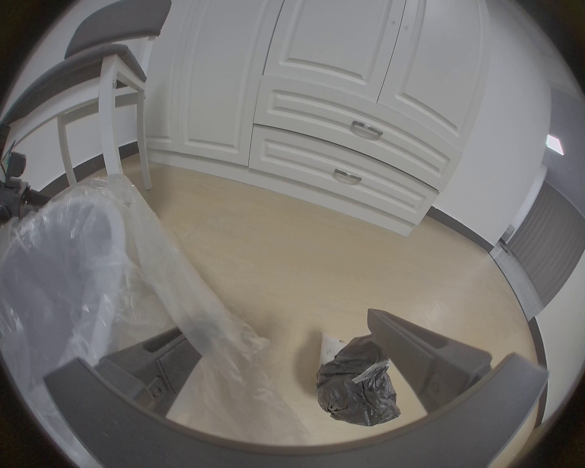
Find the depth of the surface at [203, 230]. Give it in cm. About 40.8 centimetres
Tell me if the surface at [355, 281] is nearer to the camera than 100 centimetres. Yes
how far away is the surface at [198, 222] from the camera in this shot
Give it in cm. About 42.8 centimetres
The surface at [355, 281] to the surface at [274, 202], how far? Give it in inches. About 16.1 inches
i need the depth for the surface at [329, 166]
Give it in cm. About 55.9 centimetres
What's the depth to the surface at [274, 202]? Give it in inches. About 24.3 inches
